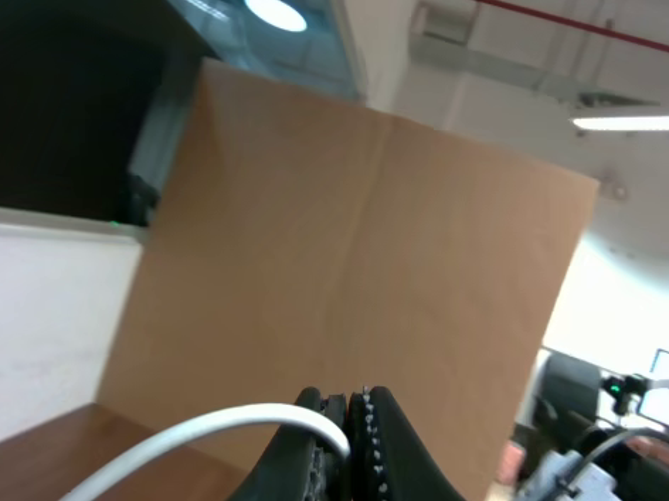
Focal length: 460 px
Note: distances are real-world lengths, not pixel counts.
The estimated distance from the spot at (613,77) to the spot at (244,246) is 2956 millimeters.
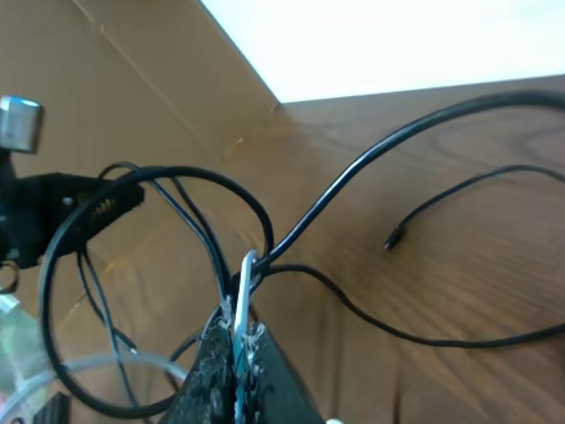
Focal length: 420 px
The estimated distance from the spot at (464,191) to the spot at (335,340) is 198 millimeters.
